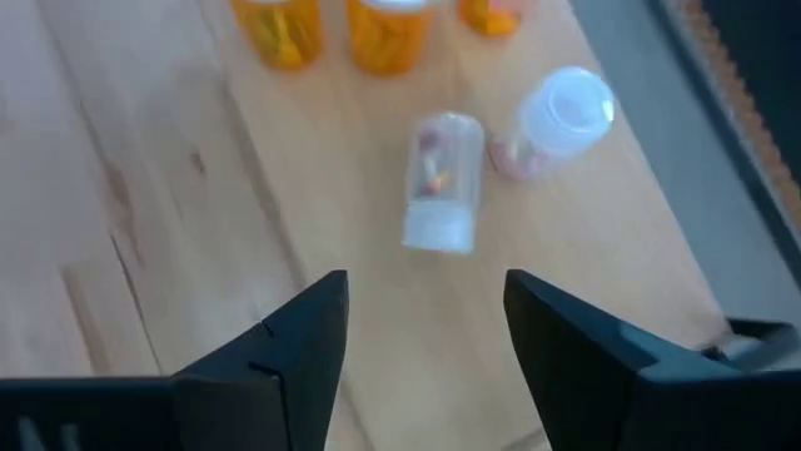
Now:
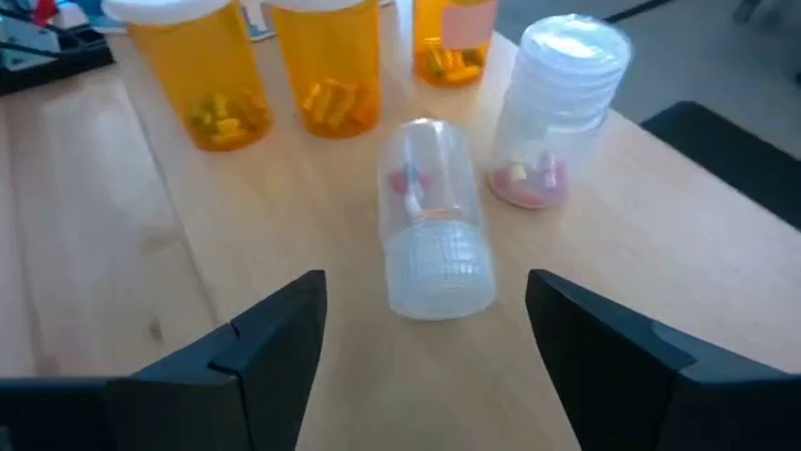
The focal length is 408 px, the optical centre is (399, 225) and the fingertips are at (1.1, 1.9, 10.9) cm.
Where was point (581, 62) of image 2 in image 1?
[575, 123]
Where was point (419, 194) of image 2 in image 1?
[440, 175]
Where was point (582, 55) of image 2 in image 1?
[578, 117]
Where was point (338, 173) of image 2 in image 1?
[377, 113]
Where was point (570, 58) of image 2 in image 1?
[568, 117]
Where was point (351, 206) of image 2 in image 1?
[385, 147]
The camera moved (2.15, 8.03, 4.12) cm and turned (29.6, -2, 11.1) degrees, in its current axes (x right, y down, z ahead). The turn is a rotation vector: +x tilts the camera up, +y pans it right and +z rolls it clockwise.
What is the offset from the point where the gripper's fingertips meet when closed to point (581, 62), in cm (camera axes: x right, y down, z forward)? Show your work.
In image 1: (575, 123)
Lens distortion: small
Without the rotation = (575, 123) rotated by (-29.6, 2, -11.1) degrees = (587, 303)
Parallax in y = 303 - 62 = 241 px
Pixels from centre = 303 - 225 = 78 px
Depth = (focal length * move down - pixels from centre * move ahead) / parallax = (408 * 8.03 - 78 * 4.12) / 241 = (3276.24 - 321.36) / 241 = 2954.88 / 241 = 12.3 cm
Right of the camera = (x - centre x) * depth / focal length = (581 - 399) * 12.3 / 408 = 5.5 cm
Down from the camera = (y - centre y) * depth / focal length = (62 - 225) * 12.3 / 408 = -4.9 cm
From the fingertips = (right, down, depth) - fingertips = (5.5, -4.9, 12.3) - (1.1, 1.9, 10.9) = (4.4, -6.8, 1.4) cm
Between the fingers? no
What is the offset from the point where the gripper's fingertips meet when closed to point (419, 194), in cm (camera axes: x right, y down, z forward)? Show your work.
In image 1: (440, 175)
Lens distortion: small
Without the rotation = (440, 175) rotated by (-29.6, 2, -11.1) degrees = (469, 384)
Parallax in y = 384 - 194 = 190 px
Pixels from centre = 384 - 225 = 159 px
Depth = (focal length * move down - pixels from centre * move ahead) / parallax = (408 * 8.03 - 159 * 4.12) / 190 = (3276.24 - 655.08) / 190 = 2621.16 / 190 = 13.8 cm
Right of the camera = (x - centre x) * depth / focal length = (419 - 399) * 13.8 / 408 = 0.7 cm
Down from the camera = (y - centre y) * depth / focal length = (194 - 225) * 13.8 / 408 = -1.0 cm
From the fingertips = (right, down, depth) - fingertips = (0.7, -1.0, 13.8) - (1.1, 1.9, 10.9) = (-0.4, -2.9, 2.9) cm
Between the fingers? no
